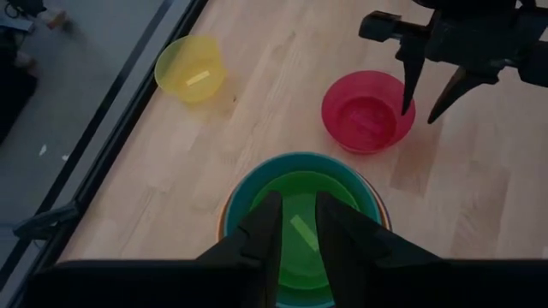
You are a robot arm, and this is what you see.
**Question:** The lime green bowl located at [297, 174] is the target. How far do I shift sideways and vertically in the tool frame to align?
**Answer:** 0.5in to the right, 2.8in down

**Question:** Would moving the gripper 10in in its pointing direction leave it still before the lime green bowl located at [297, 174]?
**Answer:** No

